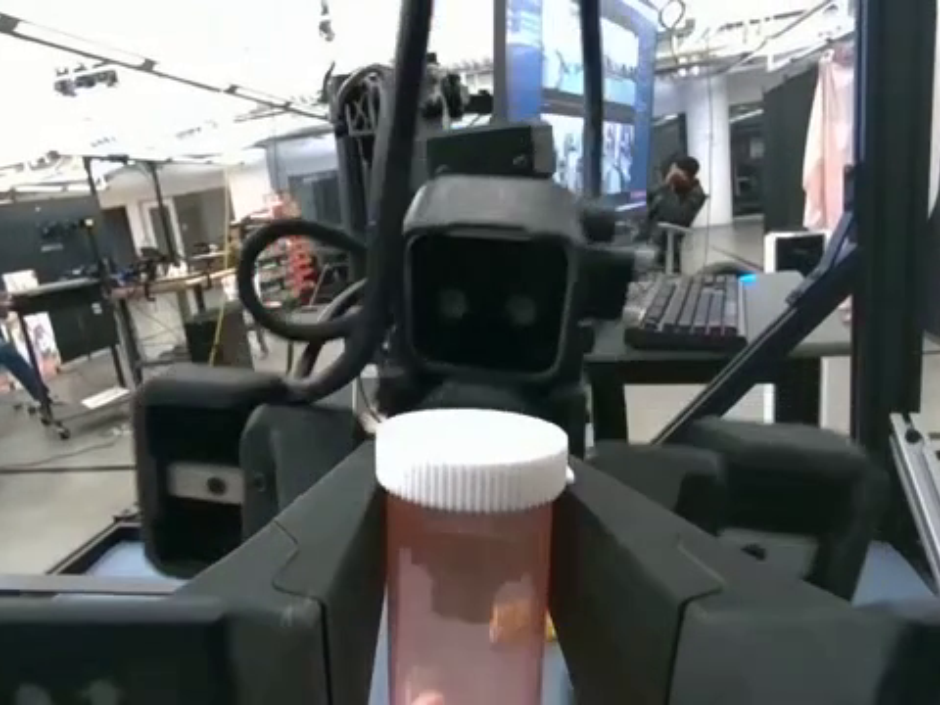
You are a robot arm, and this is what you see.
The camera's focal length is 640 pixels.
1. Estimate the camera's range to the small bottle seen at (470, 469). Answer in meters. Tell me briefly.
Maybe 0.080 m.
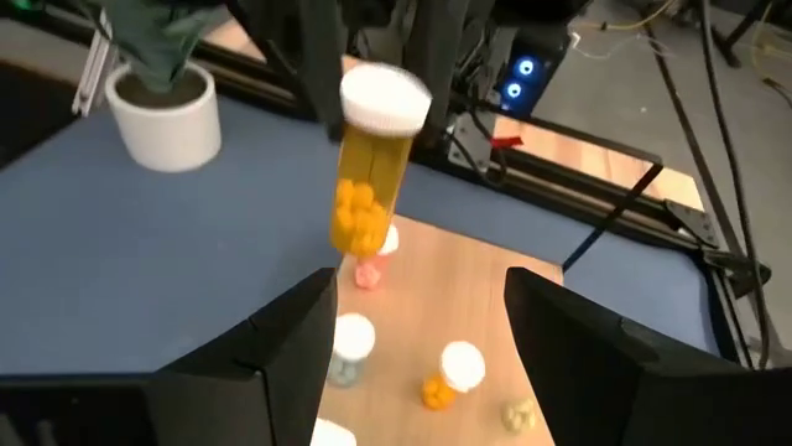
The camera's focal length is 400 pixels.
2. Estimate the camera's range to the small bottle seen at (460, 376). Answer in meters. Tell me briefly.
Maybe 0.230 m.
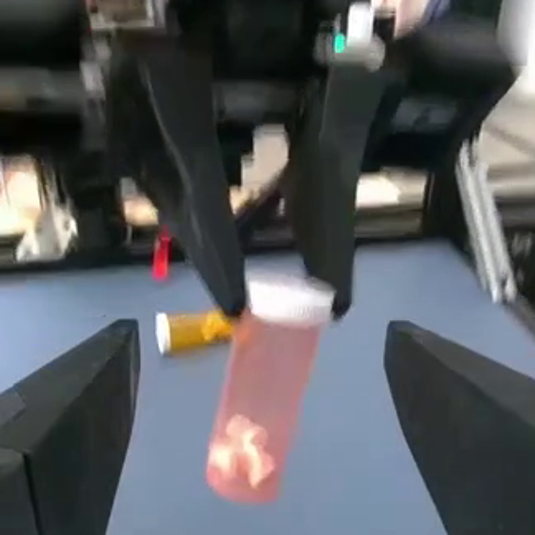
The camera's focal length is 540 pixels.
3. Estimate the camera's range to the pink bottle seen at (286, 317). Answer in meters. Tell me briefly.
Maybe 0.136 m.
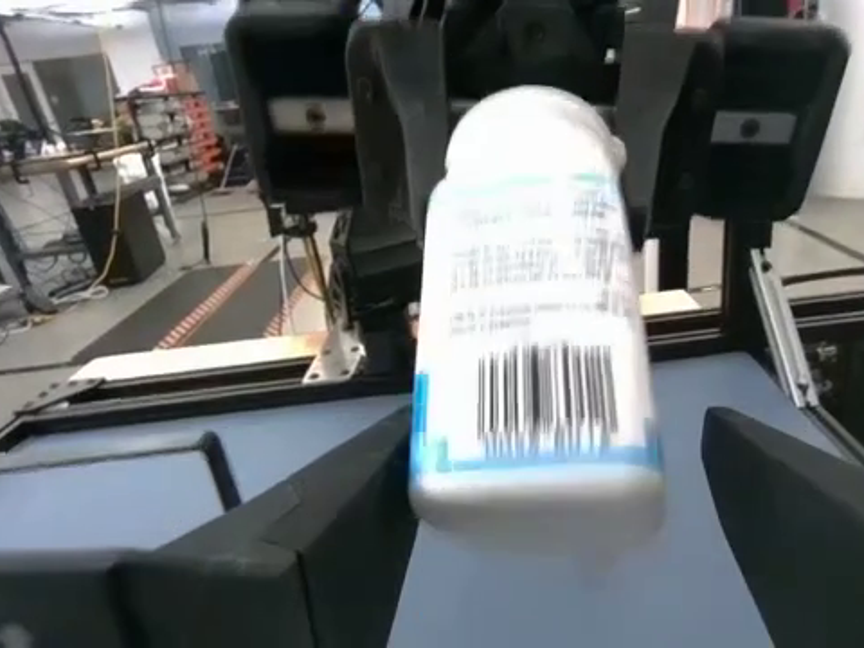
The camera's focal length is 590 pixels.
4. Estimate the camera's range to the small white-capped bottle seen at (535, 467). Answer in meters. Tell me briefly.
Maybe 0.080 m.
